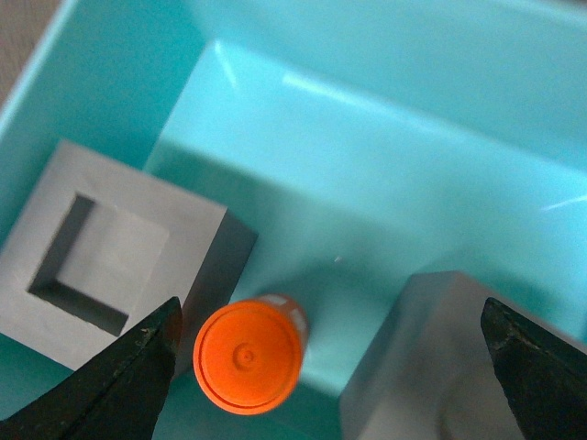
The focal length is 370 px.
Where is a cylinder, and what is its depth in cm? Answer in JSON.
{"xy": [249, 356], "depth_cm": 14.8}
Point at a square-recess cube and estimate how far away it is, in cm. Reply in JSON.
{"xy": [109, 262], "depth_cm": 17.5}
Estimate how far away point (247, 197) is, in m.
0.242
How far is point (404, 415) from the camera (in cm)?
14.3
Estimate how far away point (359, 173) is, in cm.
23.8
